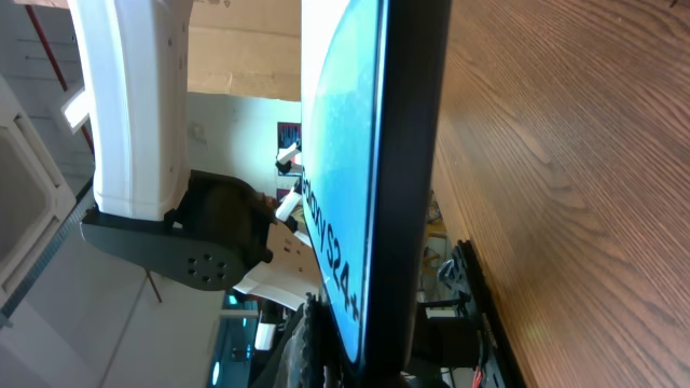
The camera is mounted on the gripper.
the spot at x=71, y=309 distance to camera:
128.8 in.
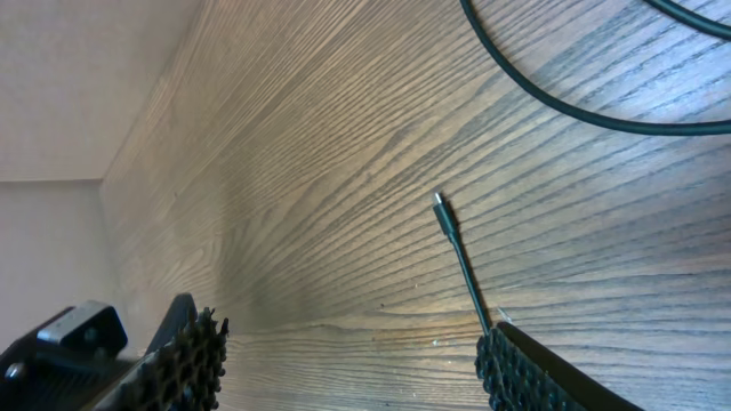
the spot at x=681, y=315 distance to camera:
6.6 in.
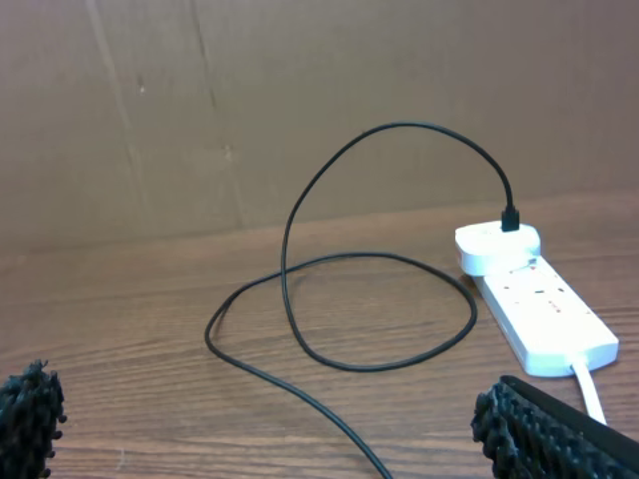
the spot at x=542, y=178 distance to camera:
23.7 in.
